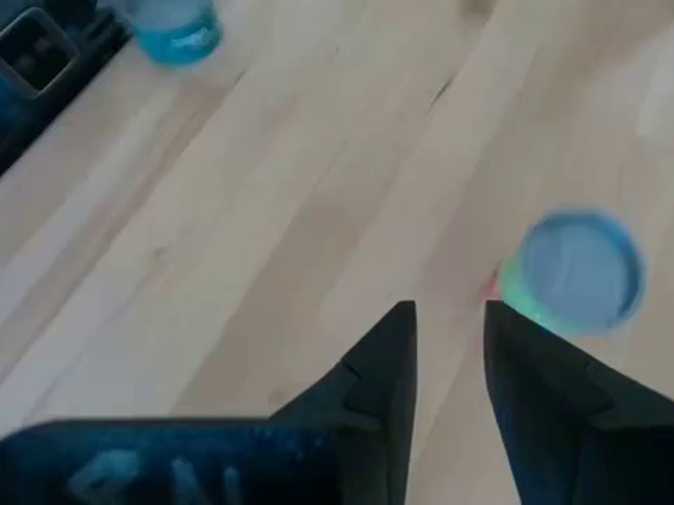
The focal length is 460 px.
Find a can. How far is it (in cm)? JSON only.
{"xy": [580, 274], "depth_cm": 22.6}
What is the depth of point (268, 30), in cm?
35.8
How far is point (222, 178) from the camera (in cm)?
31.4
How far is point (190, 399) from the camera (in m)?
0.267
